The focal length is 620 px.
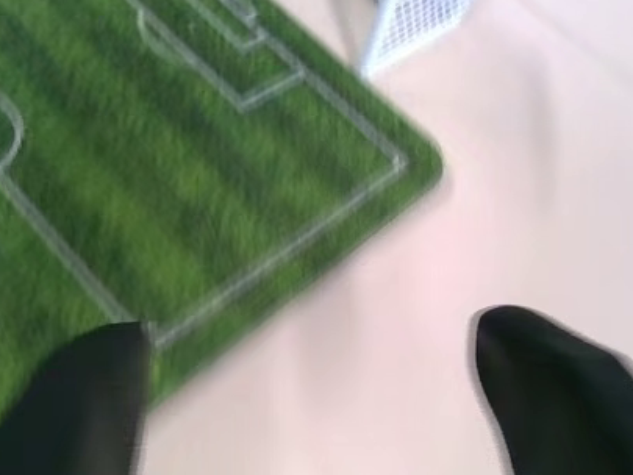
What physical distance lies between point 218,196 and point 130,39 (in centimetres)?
7.0

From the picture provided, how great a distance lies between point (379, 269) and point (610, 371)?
0.122 m

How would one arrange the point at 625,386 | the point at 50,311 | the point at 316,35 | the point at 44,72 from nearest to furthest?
the point at 625,386 < the point at 50,311 < the point at 44,72 < the point at 316,35

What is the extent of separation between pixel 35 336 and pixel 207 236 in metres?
0.058

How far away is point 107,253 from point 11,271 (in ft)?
0.085

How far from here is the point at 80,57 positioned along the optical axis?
0.211 metres

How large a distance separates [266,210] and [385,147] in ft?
0.175

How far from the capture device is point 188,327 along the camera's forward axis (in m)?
0.170

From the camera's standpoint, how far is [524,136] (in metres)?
0.245

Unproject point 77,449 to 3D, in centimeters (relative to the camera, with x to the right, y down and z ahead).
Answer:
(-2.6, 2.3, 6.5)

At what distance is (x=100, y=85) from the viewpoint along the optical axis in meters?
0.208

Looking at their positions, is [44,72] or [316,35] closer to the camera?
[44,72]

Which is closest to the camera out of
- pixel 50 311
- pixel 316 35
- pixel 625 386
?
pixel 625 386

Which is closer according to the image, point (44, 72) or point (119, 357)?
point (119, 357)

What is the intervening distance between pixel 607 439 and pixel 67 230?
0.152 meters

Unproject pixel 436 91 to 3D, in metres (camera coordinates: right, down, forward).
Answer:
(0.046, -0.056, 0.247)

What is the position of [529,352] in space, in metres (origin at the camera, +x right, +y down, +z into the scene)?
(0.029, 0.016, 0.084)

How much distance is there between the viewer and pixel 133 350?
0.283 feet

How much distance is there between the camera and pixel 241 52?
23.8 centimetres

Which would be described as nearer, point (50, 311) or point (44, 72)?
point (50, 311)

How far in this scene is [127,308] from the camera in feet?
0.551

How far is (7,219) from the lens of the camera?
0.556ft

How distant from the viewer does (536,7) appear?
0.967 ft
